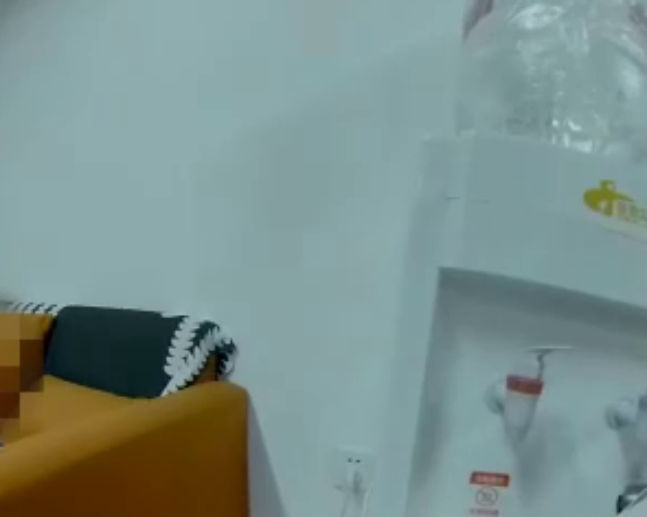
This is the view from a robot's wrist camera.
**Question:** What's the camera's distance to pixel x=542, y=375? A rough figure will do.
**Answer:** About 472mm

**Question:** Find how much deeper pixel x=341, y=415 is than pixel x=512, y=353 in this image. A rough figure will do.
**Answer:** About 75mm

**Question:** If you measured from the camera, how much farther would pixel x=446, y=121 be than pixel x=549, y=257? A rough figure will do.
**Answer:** About 133mm

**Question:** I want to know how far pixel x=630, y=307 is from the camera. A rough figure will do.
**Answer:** About 450mm

